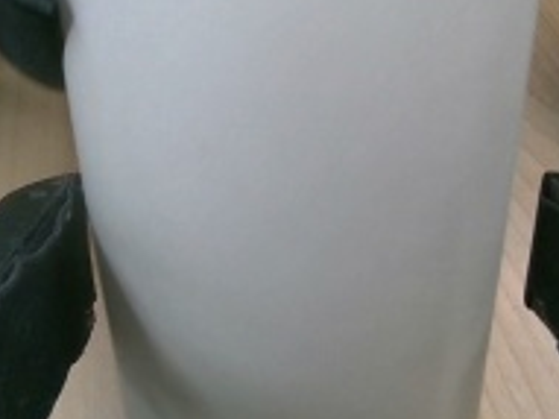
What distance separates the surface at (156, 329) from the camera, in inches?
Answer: The camera is 3.9 in from the surface at (156, 329).
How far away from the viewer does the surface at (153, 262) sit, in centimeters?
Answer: Estimated at 9.1 cm.
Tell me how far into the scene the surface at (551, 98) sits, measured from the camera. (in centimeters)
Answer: Estimated at 24.2 cm.
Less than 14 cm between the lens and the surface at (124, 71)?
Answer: Yes
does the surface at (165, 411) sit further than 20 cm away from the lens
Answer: No
